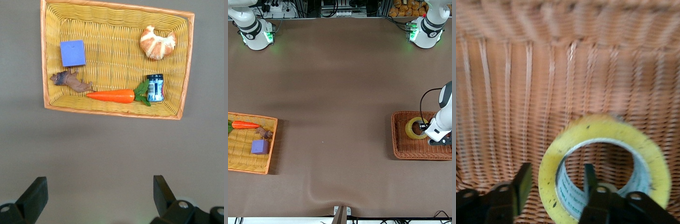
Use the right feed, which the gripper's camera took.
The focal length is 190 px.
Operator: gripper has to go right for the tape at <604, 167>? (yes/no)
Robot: yes
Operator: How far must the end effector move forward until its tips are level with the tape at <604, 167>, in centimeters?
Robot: 6 cm
